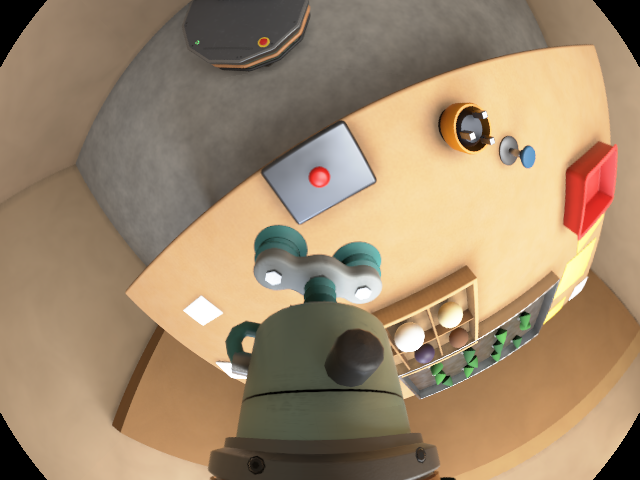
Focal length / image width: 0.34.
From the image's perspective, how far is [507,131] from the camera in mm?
306

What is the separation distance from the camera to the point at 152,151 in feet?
3.29

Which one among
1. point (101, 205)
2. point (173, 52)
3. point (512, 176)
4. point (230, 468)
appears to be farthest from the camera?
point (101, 205)

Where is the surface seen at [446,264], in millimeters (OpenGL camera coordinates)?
(310, -60, -473)

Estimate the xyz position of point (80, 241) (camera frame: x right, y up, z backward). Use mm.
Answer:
(-1742, -11, -901)

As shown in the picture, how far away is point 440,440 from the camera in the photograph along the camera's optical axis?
40.18 inches

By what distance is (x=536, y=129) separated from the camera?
0.29 m

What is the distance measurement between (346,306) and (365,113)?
34.4 cm

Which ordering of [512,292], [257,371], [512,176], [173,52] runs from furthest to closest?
[173,52] → [512,292] → [512,176] → [257,371]

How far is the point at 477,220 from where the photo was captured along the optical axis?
1.356 feet

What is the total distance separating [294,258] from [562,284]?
1301 mm

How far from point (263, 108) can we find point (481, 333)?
4.494 ft

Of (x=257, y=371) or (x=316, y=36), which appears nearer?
(x=257, y=371)

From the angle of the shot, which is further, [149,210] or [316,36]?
[149,210]

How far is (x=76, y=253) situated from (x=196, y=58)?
1.50 meters

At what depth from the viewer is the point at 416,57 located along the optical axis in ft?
2.59

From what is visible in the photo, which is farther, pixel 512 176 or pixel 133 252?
pixel 133 252

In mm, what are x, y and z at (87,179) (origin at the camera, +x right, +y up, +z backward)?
(-1919, 499, -1017)

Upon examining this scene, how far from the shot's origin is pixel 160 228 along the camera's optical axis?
1270mm

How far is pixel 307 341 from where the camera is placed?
0.05 m

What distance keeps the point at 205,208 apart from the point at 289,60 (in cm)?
97.0

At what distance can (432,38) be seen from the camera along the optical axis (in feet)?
2.34

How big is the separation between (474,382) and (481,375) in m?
0.09
